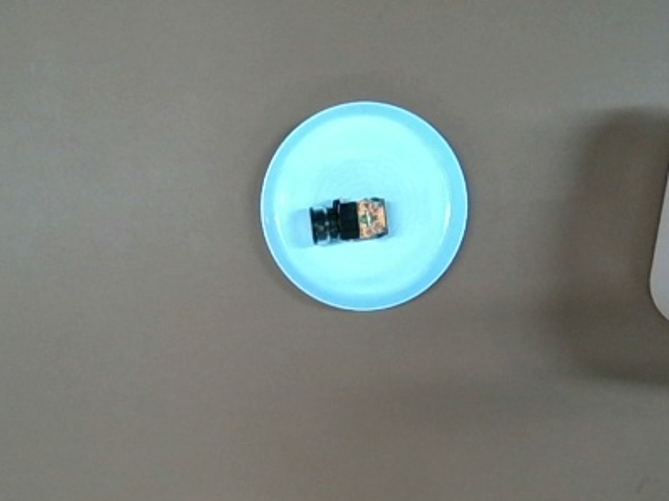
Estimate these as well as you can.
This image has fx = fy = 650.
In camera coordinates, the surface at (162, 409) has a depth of 0.607 m.
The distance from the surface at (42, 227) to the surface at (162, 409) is 0.202 m.
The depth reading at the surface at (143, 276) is 0.604 m.
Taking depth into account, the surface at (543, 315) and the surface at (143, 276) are 0.379 m apart.
